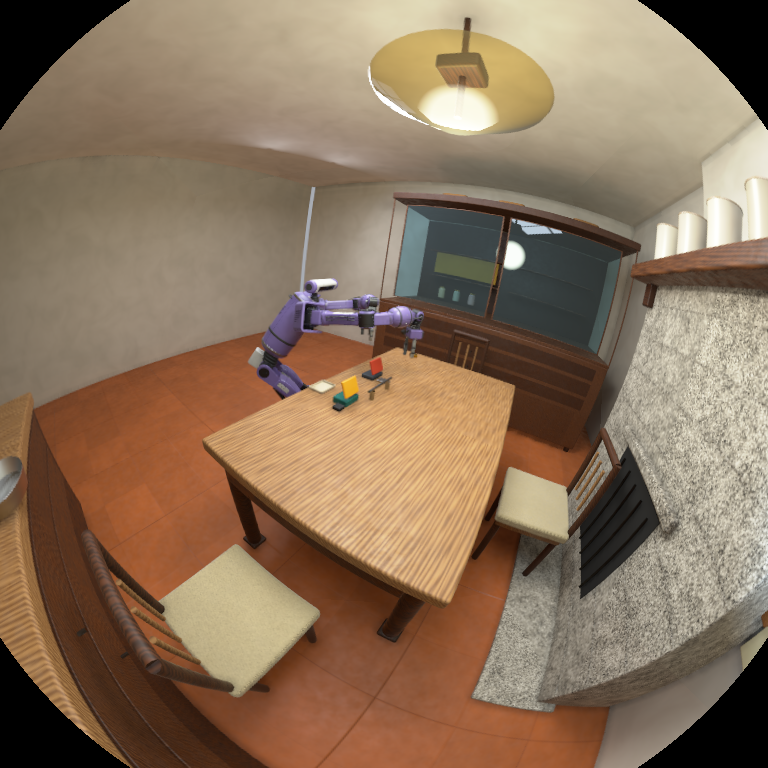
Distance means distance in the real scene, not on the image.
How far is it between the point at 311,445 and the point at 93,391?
3.569 meters

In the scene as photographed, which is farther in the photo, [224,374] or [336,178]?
[336,178]

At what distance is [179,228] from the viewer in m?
2.757

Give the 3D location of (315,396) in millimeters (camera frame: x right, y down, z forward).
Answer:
(-372, 68, 1473)

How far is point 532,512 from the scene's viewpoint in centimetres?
121.4

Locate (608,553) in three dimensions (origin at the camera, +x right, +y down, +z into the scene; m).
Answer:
(1.110, 0.838, 0.865)

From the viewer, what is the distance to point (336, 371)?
12.285ft

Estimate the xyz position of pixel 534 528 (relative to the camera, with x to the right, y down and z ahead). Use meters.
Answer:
(0.758, 0.728, 1.123)

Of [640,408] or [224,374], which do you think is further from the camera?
[224,374]

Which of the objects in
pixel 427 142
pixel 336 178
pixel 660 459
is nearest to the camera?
pixel 660 459

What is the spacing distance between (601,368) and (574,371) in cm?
30.5

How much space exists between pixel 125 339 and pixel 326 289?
333.2cm

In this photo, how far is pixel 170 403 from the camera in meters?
2.367

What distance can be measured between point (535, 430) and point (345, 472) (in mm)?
2525

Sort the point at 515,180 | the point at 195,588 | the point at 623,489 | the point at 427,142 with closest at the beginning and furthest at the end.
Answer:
1. the point at 195,588
2. the point at 623,489
3. the point at 427,142
4. the point at 515,180

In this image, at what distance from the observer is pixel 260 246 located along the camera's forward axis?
13.715ft

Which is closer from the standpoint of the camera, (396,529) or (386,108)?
(396,529)

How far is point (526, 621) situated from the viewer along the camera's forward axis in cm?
97.7

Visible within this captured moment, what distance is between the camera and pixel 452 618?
1058 mm

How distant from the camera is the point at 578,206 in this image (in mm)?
2618

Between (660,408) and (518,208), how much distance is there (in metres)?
2.196

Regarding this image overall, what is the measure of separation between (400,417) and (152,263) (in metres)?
3.941

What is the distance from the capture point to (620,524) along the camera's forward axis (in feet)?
2.928
